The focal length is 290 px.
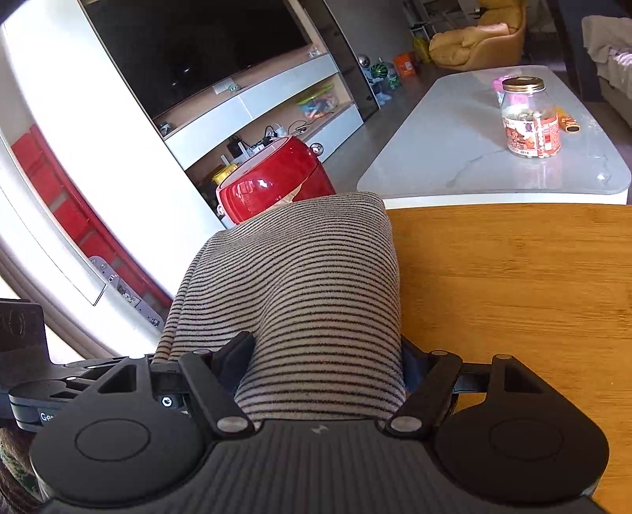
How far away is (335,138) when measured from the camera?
85.48 inches

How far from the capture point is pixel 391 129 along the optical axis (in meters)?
2.055

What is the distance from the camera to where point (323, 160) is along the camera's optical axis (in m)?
2.103

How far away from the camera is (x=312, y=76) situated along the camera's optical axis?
196.4 cm

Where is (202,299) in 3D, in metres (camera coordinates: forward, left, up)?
(0.158, 0.067, -0.018)

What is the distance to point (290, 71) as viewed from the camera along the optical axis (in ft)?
5.897

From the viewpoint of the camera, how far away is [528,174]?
15.51 inches

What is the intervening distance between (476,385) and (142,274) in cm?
172.0

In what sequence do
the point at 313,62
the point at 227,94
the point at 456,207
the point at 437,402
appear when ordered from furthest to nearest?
1. the point at 313,62
2. the point at 227,94
3. the point at 456,207
4. the point at 437,402

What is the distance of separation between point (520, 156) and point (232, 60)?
186.3 centimetres

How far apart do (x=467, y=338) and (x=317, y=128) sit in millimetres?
2184

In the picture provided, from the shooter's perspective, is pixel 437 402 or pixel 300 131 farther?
pixel 300 131

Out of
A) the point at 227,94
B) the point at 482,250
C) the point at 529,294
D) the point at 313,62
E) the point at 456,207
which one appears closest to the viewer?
the point at 529,294

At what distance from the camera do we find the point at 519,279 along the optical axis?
161 mm

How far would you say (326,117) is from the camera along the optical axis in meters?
2.180

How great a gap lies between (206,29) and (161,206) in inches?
48.64

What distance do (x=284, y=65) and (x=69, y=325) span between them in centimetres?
220.5

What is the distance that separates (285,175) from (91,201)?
1.189 meters

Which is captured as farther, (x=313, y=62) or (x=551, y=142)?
(x=313, y=62)

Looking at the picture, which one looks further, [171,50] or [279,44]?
[279,44]

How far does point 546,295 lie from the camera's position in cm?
14.2

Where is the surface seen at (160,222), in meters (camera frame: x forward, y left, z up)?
(1.309, 0.789, 0.229)

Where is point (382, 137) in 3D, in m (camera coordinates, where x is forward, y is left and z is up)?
(1.998, -0.464, 0.963)
